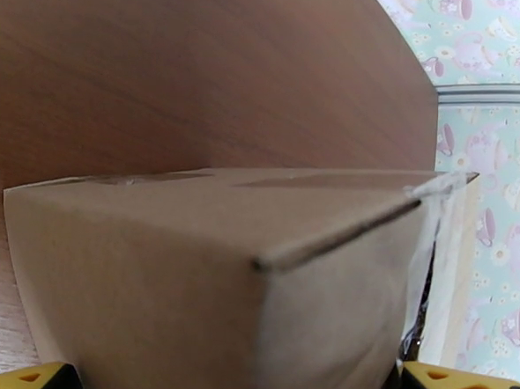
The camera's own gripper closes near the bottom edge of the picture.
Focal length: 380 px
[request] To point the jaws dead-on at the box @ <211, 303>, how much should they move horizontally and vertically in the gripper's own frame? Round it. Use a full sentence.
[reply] Lining the jaws up with the box @ <211, 303> requires a translation of 1 centimetre left and 5 centimetres up.
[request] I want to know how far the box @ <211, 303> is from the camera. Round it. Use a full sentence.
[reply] The box @ <211, 303> appears at a camera distance of 5 centimetres.
